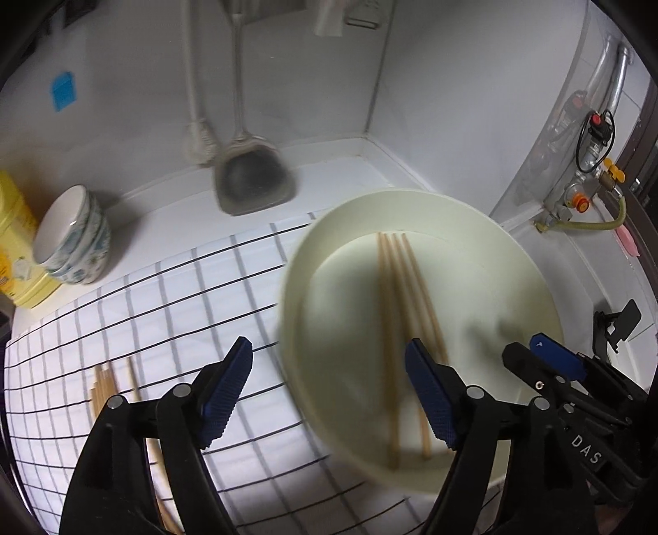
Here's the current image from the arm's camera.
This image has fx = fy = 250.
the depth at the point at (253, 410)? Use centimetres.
The camera is 19.2 centimetres from the point at (253, 410).
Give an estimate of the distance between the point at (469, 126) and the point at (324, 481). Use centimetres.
Just about 40.0 centimetres.
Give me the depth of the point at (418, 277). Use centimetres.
Roughly 25.8 centimetres.
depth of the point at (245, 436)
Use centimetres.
Estimated at 17.7 centimetres.
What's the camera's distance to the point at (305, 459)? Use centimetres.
17.3 centimetres from the camera.
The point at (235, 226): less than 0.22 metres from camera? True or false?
False
